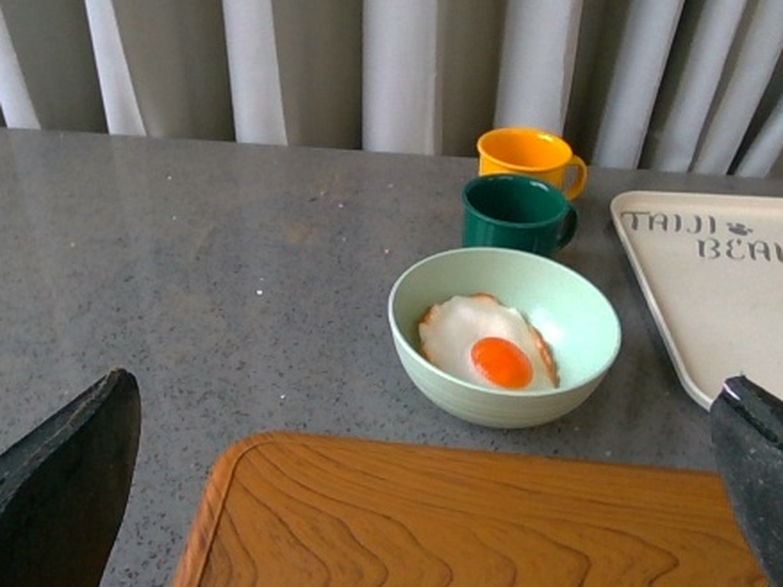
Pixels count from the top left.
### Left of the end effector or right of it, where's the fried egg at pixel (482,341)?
right

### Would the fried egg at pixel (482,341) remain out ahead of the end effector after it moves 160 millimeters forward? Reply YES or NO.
YES

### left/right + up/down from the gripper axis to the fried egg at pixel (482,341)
right 66 millimeters / down 188 millimeters

